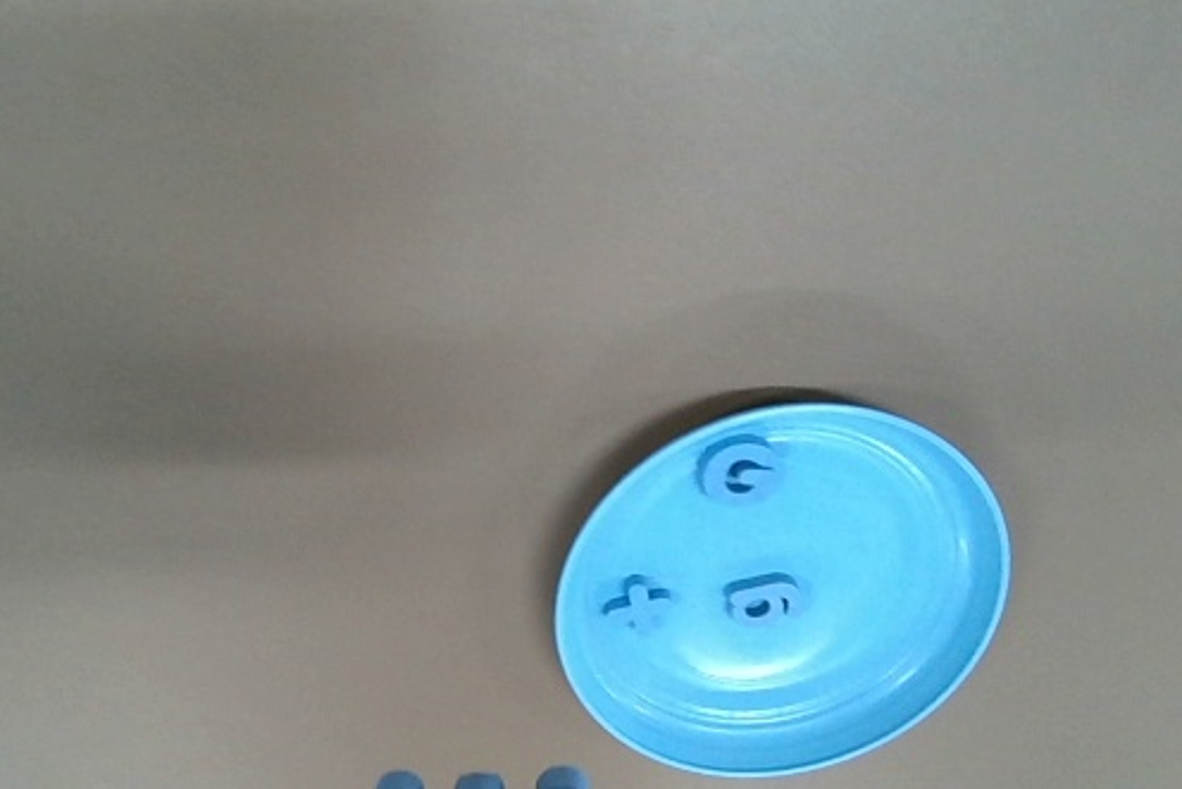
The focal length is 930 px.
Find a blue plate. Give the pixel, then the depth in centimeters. [918, 561], 41.5 cm
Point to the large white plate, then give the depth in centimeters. I can't see the large white plate here.
